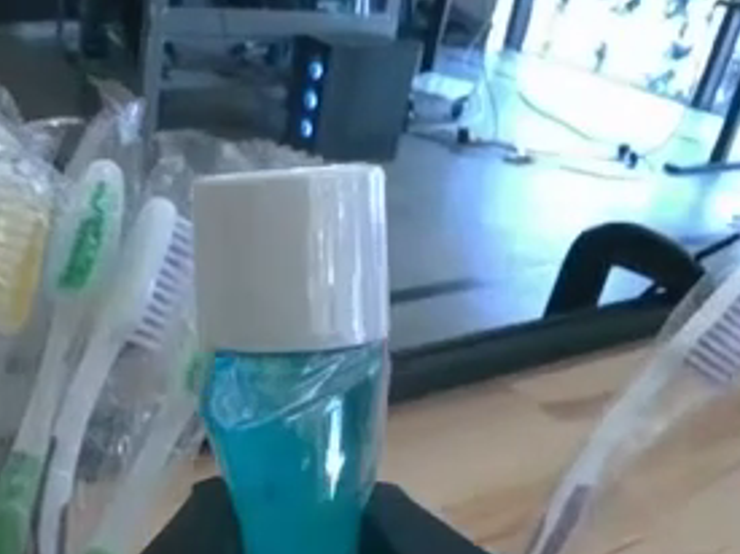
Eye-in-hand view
### Determine whether the blue tube near [294, 434] is positioned at a distance of less than 0.2 ft from the camera. (yes/no)
No

### Figure out whether pixel [555, 221] or pixel [547, 162] is nearer the camera.
Pixel [555, 221]

### Camera-to-pixel [291, 426] range?
0.3 ft

### distance from camera to pixel [606, 350]?
1.8 ft

### Estimate the true distance between the blue tube near [294, 434] and pixel [598, 189].
13.5 ft

### Is pixel [477, 240] or pixel [598, 189] the nearer one?
Pixel [477, 240]

### I need the actual distance from pixel [477, 240] to pixel [606, 350], not the on-screen one.
9.0 ft

